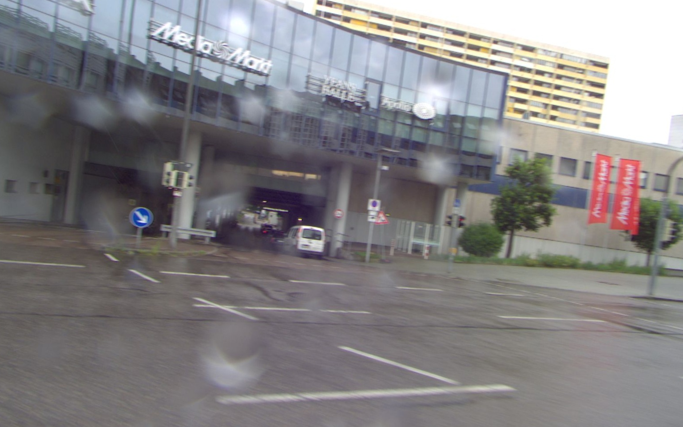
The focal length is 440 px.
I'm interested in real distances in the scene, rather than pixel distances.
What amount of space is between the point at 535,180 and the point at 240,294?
27.2m

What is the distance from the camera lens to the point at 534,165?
31657 mm

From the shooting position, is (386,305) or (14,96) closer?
(386,305)

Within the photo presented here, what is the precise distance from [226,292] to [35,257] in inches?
197

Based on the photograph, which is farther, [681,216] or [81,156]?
[681,216]

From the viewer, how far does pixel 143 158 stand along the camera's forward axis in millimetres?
32088

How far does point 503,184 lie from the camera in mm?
37627

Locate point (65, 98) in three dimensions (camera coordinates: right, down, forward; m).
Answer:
(-12.37, -4.93, 19.54)

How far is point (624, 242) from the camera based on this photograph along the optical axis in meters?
39.9

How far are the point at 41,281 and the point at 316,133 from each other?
767 inches

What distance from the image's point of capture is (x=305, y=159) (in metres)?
30.0

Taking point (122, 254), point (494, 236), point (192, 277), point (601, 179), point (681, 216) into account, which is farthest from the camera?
point (681, 216)

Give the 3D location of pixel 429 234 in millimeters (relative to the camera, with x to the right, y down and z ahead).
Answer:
(6813, 1586, 34010)

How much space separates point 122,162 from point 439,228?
24625 millimetres

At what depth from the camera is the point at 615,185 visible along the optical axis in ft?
106

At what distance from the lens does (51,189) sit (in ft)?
92.1

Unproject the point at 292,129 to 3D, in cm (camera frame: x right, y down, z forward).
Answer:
(-273, -444, 2435)

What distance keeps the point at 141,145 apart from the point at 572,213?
3587 cm

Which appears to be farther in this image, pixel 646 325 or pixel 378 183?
pixel 378 183

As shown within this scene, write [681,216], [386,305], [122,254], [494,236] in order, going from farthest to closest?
1. [681,216]
2. [494,236]
3. [122,254]
4. [386,305]

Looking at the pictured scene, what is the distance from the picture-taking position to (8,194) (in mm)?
21475

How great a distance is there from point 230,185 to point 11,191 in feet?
48.0

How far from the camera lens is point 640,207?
35.7m
